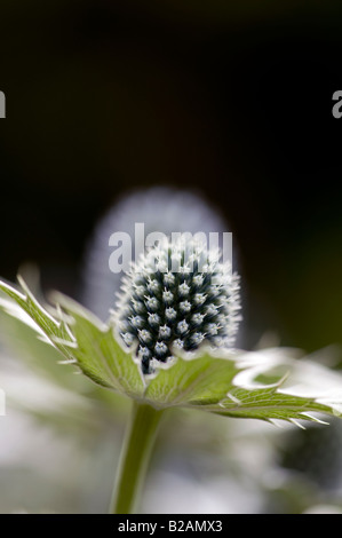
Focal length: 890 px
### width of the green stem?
0.005 m

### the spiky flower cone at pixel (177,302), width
0.020 m

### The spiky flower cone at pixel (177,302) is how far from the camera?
0.154 m

